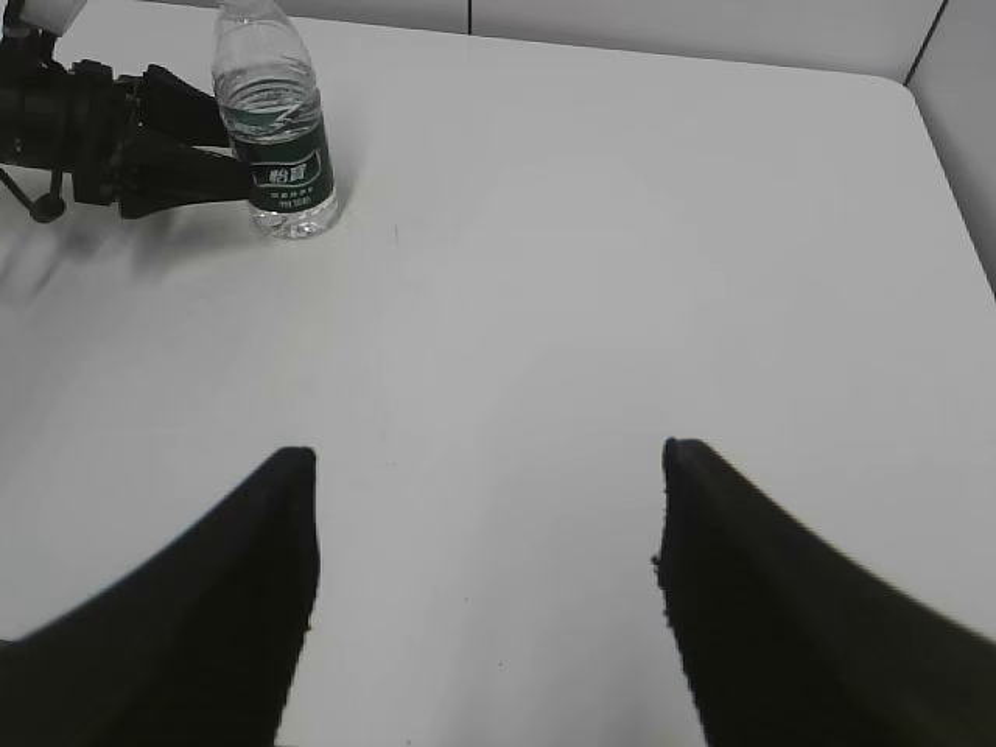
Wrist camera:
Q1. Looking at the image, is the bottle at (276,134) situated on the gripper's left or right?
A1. Left.

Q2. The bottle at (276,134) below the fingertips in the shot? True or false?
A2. False.

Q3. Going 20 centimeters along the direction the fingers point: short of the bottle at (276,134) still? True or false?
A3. True.

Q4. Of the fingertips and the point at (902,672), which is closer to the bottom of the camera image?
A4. The point at (902,672).

